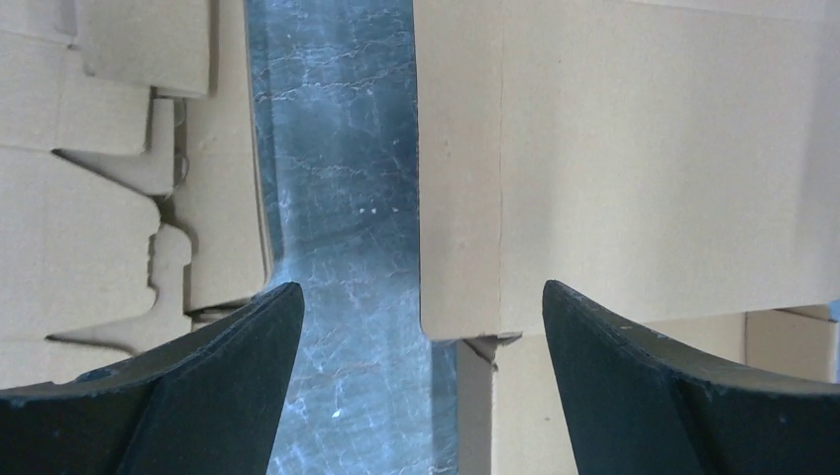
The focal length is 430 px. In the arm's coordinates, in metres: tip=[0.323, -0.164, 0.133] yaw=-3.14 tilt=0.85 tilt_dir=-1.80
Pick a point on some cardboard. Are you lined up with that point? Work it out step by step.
Cardboard: at (79, 223)
Going straight down, the gripper lands at: (372, 257)
Gap right in the image ≈ -0.141 m
Gap up in the image ≈ 0.024 m
Image right, in the arm's axes = (cos(yaw), sin(yaw)) = (cos(-3.14), sin(-3.14)) = (-1.000, -0.002)
Image up, in the arm's axes = (-sin(yaw), cos(yaw)) = (0.002, -1.000)
Move = gap right × image right + gap up × image up = -0.141 × (-1.000, -0.002) + 0.024 × (0.002, -1.000) = (0.141, -0.024) m
Goal = tip + move = (0.323, -0.164) + (0.141, -0.024) = (0.464, -0.188) m
Length of the move = √(0.141² + (-0.024)²) = 0.143 m
Lined up (within 0.02 m)? 0.143 ≥ 0.02, so no
